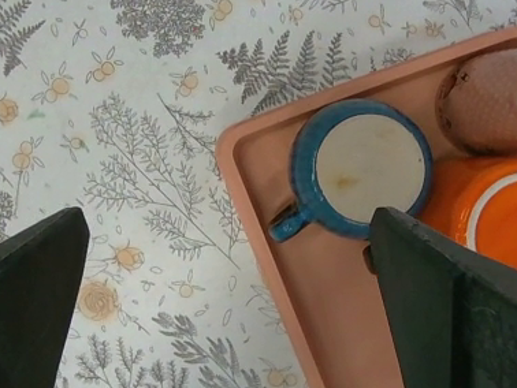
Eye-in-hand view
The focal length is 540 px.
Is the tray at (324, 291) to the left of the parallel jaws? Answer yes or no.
No.
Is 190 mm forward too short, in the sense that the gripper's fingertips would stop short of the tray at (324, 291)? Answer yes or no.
No.
